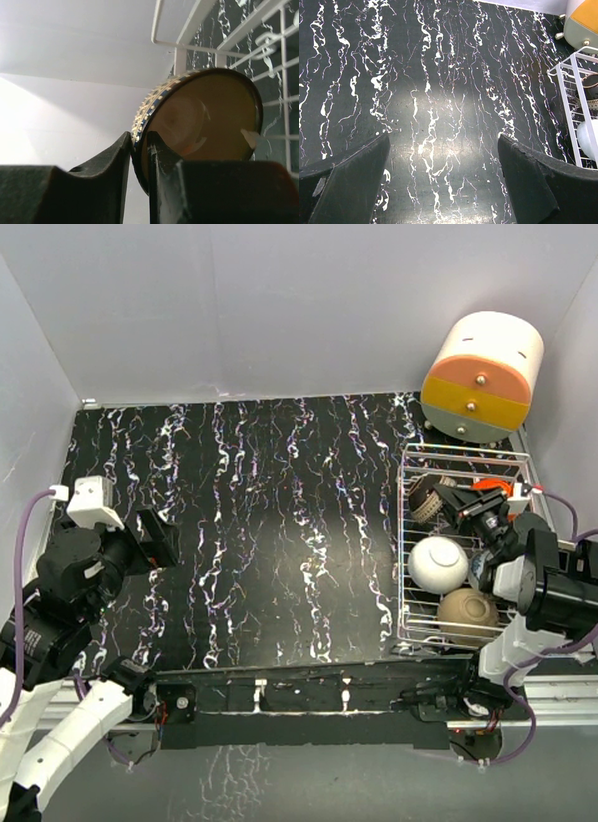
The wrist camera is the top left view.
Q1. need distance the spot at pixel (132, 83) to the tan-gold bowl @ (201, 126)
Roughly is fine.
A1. It comes to 88 cm.

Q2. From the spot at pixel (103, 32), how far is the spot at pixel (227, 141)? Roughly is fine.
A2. Estimated: 62 cm.

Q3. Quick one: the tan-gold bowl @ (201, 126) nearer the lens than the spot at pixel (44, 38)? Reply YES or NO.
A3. YES.

